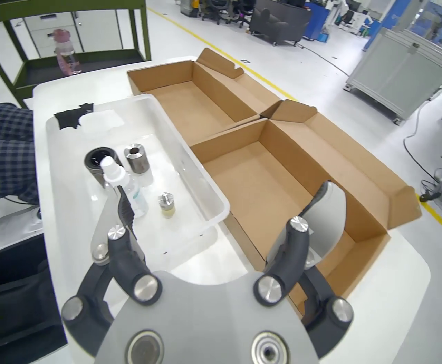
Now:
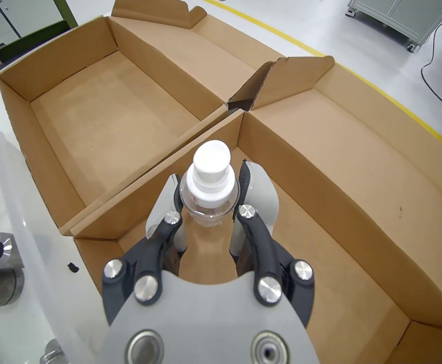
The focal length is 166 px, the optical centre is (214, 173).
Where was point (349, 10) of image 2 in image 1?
[346, 86]
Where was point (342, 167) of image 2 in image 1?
[312, 151]
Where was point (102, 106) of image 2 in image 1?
[181, 106]
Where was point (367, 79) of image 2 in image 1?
[355, 139]
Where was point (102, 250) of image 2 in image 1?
hidden
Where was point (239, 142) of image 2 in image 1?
[260, 138]
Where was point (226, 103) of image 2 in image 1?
[258, 114]
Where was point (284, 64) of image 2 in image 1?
[288, 103]
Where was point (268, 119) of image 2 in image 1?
[277, 125]
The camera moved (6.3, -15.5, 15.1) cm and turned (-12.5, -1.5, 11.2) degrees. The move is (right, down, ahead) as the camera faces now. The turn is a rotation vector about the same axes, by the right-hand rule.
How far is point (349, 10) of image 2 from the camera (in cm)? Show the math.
Match in image 1: (346, 86)
Lens distortion: too large to triangulate
Depth by eye ≈ 162.4 cm
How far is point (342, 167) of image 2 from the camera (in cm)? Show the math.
Match in image 1: (312, 151)
Lens distortion: too large to triangulate
Depth by eye ≈ 16.9 cm
